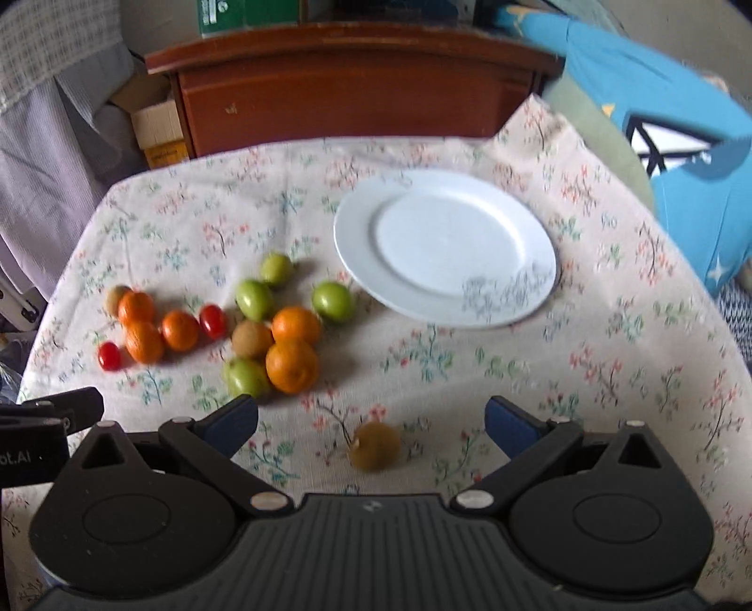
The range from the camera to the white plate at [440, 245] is 31 centimeters.
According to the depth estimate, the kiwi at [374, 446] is 18 centimeters from the camera.
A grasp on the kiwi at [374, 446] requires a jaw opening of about 3 centimeters.
